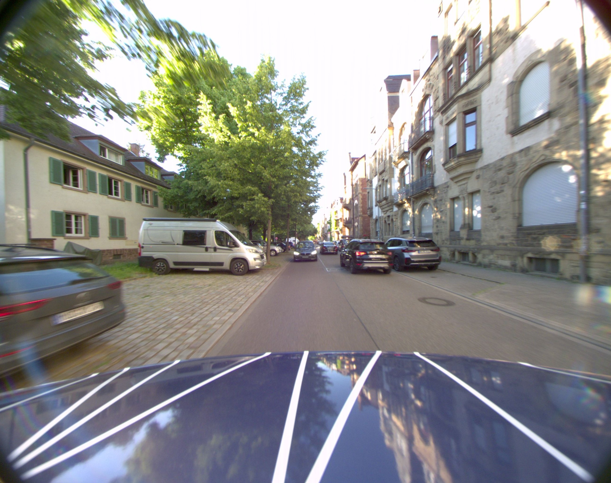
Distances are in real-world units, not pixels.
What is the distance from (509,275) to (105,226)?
2233 cm

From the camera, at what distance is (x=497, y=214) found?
9073mm

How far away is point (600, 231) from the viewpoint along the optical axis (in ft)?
19.3

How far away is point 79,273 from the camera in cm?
304

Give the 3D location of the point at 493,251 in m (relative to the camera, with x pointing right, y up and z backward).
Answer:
(8.09, -0.35, -9.28)

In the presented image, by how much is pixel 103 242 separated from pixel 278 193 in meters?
12.5

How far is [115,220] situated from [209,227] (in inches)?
425

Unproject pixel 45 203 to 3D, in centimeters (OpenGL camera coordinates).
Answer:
(-1345, 209, -1103)

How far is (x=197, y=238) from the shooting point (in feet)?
33.9

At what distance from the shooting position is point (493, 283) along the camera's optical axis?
740 centimetres

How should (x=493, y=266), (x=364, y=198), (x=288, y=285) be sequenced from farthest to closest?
(x=364, y=198)
(x=493, y=266)
(x=288, y=285)

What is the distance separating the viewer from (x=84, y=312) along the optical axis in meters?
2.59

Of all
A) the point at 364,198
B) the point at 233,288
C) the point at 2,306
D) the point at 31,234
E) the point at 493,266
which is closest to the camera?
the point at 2,306

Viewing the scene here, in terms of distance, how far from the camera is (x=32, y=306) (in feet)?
7.34

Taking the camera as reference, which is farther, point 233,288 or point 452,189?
point 452,189

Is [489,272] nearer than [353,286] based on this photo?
No

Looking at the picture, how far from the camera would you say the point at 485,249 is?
9.78m

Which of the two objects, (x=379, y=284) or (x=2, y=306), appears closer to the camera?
(x=2, y=306)

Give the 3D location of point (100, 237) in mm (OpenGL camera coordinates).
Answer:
(-13394, 420, -13940)

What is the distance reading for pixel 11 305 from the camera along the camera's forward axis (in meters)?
2.12

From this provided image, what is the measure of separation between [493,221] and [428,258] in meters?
3.28

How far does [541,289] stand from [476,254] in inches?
153

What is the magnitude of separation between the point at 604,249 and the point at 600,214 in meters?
0.98
